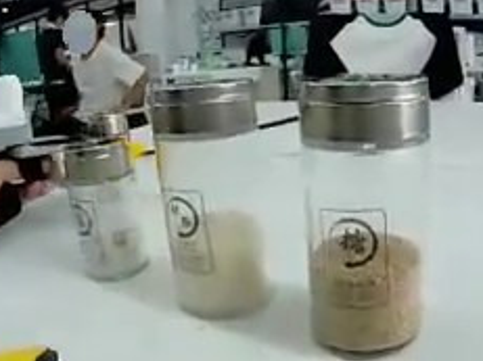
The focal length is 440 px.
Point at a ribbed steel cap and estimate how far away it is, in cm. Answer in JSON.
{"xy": [360, 109], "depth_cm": 15.8}
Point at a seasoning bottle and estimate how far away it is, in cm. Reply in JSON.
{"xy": [101, 182], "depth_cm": 24.8}
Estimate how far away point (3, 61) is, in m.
1.534
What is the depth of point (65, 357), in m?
0.182
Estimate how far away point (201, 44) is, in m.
5.722
